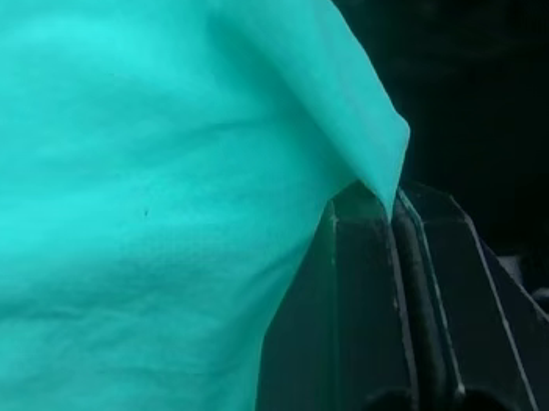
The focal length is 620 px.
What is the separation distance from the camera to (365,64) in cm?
8.8

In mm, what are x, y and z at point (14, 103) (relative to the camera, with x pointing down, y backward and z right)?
(-17, -103, -43)

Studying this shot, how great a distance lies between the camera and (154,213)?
0.099 m

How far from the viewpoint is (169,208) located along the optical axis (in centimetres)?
9.9

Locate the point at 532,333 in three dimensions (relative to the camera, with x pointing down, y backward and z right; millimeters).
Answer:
(14, -65, 27)

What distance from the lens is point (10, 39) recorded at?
104 mm

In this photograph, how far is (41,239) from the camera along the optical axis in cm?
9.7

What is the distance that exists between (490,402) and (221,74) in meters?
0.066

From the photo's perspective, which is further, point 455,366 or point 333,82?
point 333,82

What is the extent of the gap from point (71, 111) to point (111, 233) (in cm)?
2.2

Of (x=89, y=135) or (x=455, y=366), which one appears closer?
(x=455, y=366)

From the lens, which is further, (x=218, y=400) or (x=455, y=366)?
(x=218, y=400)

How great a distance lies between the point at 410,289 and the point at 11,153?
0.069 m

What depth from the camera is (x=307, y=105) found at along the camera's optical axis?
9.0cm

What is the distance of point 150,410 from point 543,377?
0.059 meters

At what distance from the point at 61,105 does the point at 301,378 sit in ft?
0.210

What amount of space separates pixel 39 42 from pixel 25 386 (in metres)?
0.055

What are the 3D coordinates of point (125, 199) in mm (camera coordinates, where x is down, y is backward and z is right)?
(-1, -100, -24)

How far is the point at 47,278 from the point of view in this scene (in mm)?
96

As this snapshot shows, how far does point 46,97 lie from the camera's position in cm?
10.3

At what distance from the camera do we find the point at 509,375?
0.061 meters
